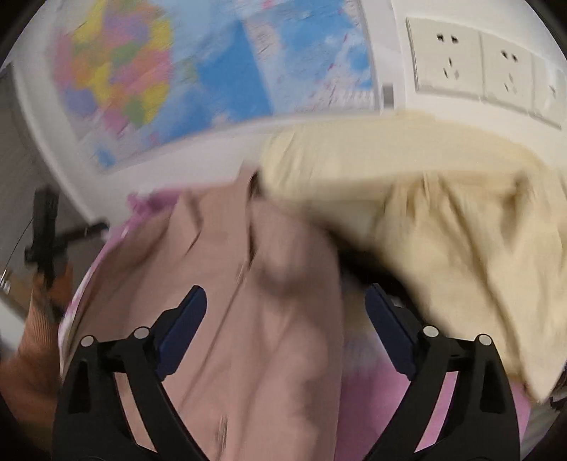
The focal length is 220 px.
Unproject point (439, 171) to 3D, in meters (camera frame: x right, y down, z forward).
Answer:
(0.130, -0.048, 0.143)

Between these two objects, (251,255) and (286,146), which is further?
(251,255)

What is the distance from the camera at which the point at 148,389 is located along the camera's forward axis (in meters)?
0.039

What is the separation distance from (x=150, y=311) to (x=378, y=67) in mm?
429

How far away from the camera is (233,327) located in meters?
0.222

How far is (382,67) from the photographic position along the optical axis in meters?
0.172

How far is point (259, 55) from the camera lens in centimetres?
21.1

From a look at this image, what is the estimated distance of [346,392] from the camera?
0.167 meters

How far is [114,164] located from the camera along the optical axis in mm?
502

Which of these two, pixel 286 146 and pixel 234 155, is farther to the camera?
pixel 234 155

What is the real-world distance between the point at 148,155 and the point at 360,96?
0.463 meters

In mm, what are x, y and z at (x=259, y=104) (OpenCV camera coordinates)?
(-32, -172, 265)

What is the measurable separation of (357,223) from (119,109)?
0.540 metres

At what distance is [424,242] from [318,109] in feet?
0.650

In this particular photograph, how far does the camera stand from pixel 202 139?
0.344 meters

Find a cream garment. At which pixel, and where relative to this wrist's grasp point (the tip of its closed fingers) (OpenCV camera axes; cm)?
(425, 213), offset (11.1, -4.9, 1.6)

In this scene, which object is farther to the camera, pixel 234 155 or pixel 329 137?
pixel 234 155

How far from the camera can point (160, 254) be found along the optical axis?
340 millimetres
